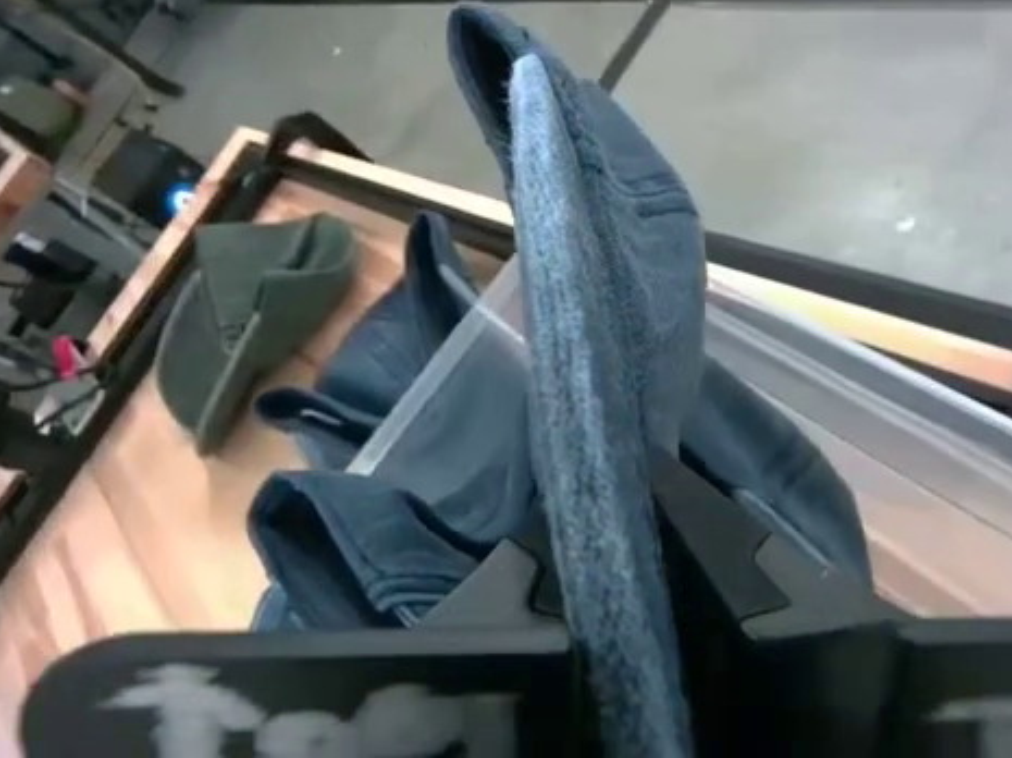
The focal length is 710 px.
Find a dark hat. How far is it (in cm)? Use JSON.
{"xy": [264, 290], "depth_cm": 51.6}
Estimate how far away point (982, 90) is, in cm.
128.1
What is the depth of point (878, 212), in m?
1.281
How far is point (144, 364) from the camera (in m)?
0.718
